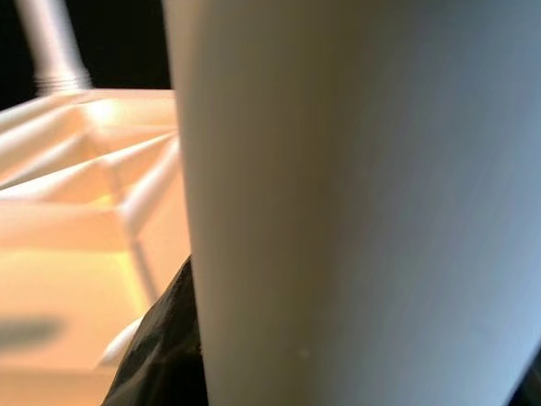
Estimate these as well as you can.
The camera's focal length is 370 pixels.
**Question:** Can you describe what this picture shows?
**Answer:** A blurry close-up of a smooth greyish-white object, with a lit peach-coloured ridged structure to its left and some dark material near the bottom.

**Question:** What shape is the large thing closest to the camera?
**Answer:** Smooth and rounded, like a cylinder

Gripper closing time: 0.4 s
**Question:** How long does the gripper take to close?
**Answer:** The gripper takes 0.4 s to close.

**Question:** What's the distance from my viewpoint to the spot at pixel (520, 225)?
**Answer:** By my estimate, the spot at pixel (520, 225) is 0.049 m from the camera.

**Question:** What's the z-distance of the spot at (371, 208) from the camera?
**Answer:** The depth of the spot at (371, 208) is 0.049 m.

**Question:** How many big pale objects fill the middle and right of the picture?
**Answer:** There is one big pale object there.

